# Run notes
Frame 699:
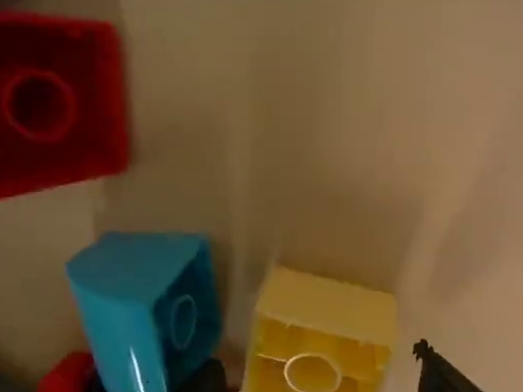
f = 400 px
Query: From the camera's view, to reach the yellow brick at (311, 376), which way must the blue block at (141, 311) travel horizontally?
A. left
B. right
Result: B.
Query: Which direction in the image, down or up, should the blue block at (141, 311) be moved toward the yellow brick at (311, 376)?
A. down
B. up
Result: A.
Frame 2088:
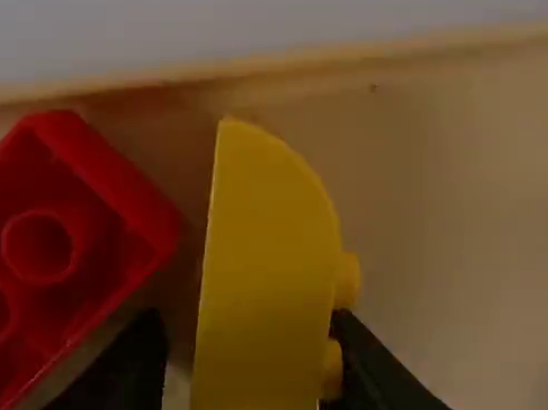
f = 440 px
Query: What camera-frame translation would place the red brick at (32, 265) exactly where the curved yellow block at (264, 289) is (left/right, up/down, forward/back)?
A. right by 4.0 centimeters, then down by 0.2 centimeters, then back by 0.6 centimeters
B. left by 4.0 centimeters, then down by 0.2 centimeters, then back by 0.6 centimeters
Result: A.
